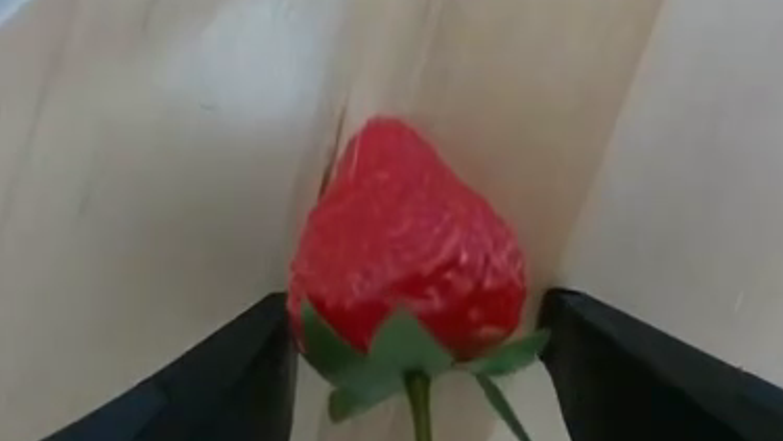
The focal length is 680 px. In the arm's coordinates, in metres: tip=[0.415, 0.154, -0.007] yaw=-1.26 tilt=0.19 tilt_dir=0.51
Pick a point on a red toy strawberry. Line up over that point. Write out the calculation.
Red toy strawberry: pixel (408, 270)
Spot straight below the gripper: (419, 319)
Gap right in the picture: about -0.003 m
Gap up in the picture: about 0.015 m
Picture right, in the arm's axes = (cos(yaw), sin(yaw)) = (cos(-1.26), sin(-1.26)) = (0.306, -0.952)
Picture up, in the arm's axes = (-sin(yaw), cos(yaw)) = (0.952, 0.306)
Move = gap right * picture right + gap up * picture up = -0.003 * (0.306, -0.952) + 0.015 * (0.952, 0.306) = (0.013, 0.007) m
New position = tip + move = (0.415, 0.154) + (0.013, 0.007) = (0.428, 0.161) m
Length of the move = sqrt(0.013^2 + 0.007^2) = 0.015 m
Lined up before the move (within 0.02 m)? 0.015 < 0.02, so yes
